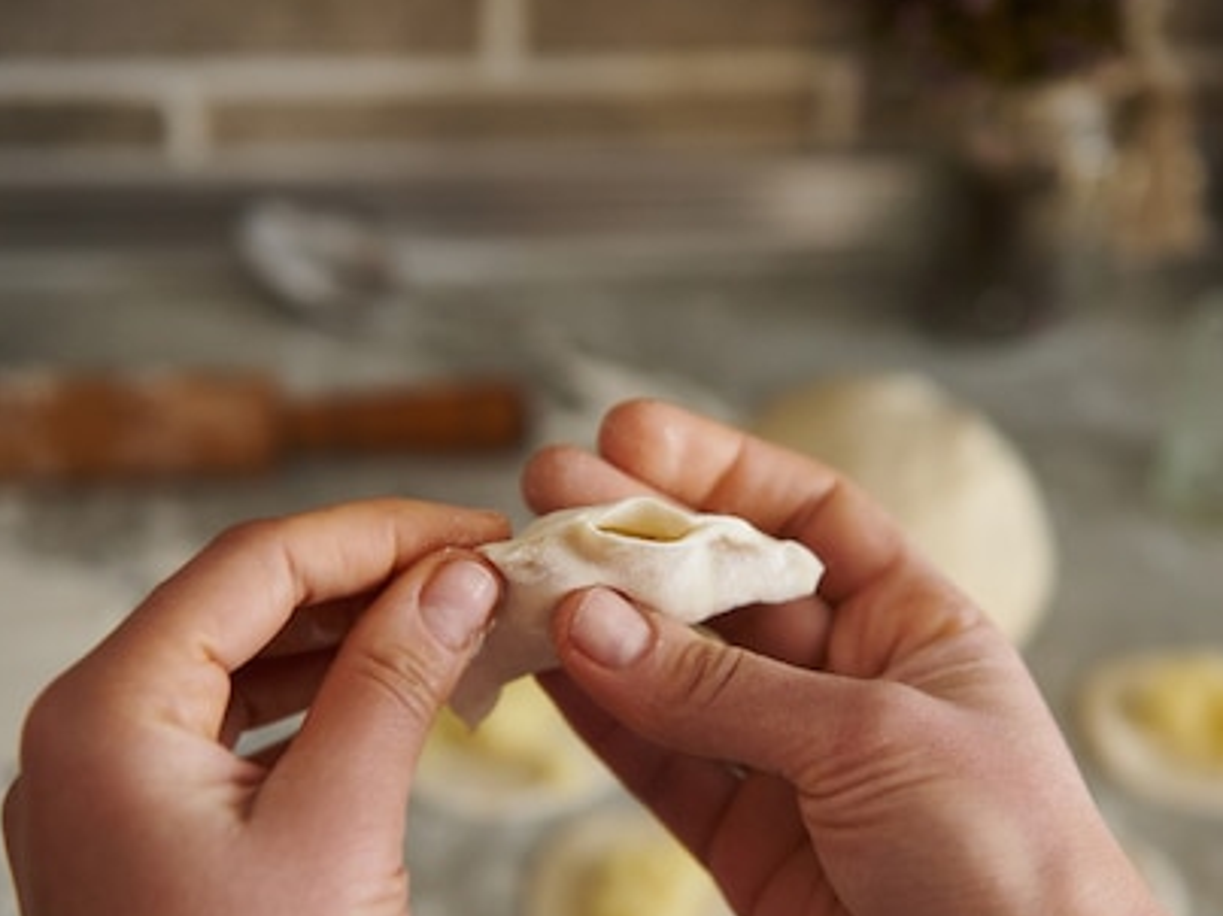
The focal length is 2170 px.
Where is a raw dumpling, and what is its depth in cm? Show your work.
Position in the image: (626, 565)
Edge pixels: (453, 693), (799, 544)
Apparent size = sqrt((799 - 453)^2 + (693 - 544)^2) = 377 px
Physical size ≈ 9.2 cm
Distance = focal length * physical size / apparent size = 2170 * 9.2 / 377 = 53.0 cm
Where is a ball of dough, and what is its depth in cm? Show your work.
Position in the image: (933, 483)
Edge pixels: (817, 383), (1051, 583)
Apparent size = sqrt((1051 - 817)^2 + (583 - 383)^2) = 308 px
Physical size ≈ 10.3 cm
Distance = focal length * physical size / apparent size = 2170 * 10.3 / 308 = 72.6 cm
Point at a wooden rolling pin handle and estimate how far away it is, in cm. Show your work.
Position in the image: (411, 420)
Edge pixels: (283, 426), (523, 414)
Apparent size = sqrt((523 - 283)^2 + (426 - 414)^2) = 240 px
Physical size ≈ 8.7 cm
Distance = focal length * physical size / apparent size = 2170 * 8.7 / 240 = 78.7 cm
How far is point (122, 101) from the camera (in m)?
0.834
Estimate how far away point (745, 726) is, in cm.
51.3
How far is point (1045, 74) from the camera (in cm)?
78.7
